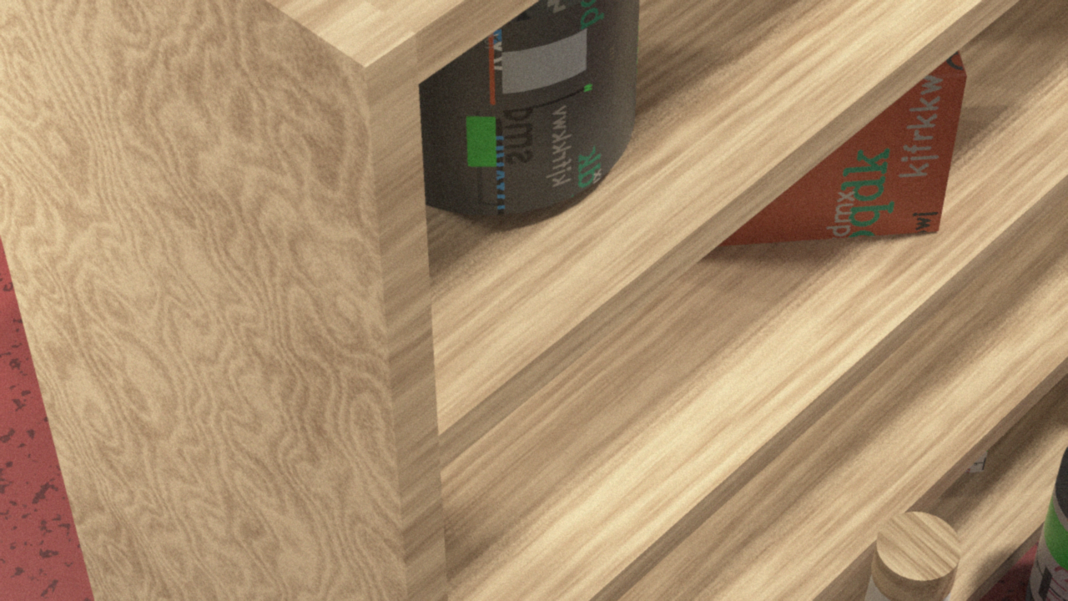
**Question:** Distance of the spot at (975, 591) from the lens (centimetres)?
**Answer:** 106.6cm

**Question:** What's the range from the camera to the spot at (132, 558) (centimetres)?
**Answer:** 78.7cm

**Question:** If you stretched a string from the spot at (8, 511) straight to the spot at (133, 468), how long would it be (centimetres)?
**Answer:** 40.5cm

